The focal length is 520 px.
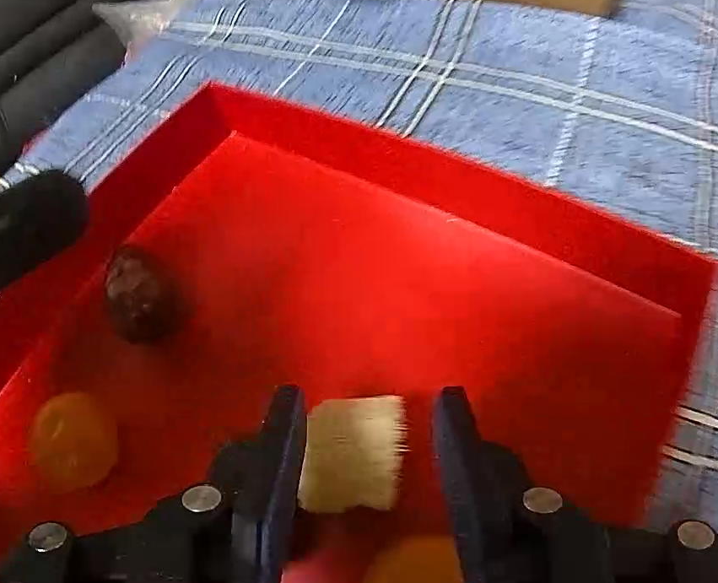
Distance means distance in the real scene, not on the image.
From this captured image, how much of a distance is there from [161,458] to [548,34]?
0.280 meters

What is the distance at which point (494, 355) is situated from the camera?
16.7cm

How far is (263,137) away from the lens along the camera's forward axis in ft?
0.780

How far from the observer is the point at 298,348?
181 millimetres

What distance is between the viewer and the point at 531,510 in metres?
0.072

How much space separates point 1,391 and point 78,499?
72 millimetres

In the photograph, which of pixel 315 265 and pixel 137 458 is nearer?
pixel 137 458

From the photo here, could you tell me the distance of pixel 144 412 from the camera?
6.97 inches

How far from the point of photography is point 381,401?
149 millimetres

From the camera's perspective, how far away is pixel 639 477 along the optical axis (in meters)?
0.136

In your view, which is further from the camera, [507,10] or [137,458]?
[507,10]

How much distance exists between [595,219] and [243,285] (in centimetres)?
13.2

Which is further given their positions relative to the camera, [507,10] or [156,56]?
[156,56]

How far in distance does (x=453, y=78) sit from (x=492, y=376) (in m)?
0.165

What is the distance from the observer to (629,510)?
0.432 feet

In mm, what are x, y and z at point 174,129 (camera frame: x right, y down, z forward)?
(-86, -75, 222)

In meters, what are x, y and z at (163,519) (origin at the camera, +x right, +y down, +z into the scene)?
(-0.031, 0.036, 0.073)

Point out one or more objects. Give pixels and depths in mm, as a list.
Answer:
- dark date (137, 285): 177 mm
- red tray (374, 182): 213 mm
